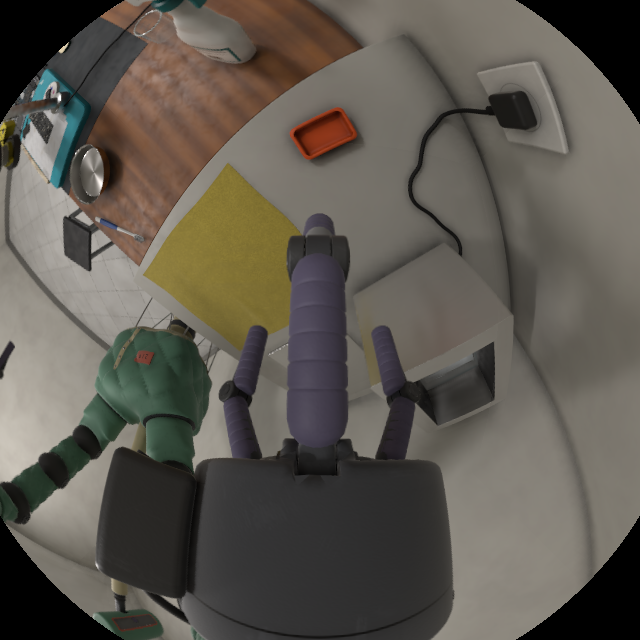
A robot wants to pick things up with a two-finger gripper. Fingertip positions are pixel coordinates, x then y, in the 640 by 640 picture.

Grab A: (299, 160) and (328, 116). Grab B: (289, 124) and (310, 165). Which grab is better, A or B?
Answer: B

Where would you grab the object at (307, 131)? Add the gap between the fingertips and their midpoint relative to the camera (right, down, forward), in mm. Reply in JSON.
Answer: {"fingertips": [[309, 111], [336, 156]], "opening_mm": 68, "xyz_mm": [4, -221, 205]}

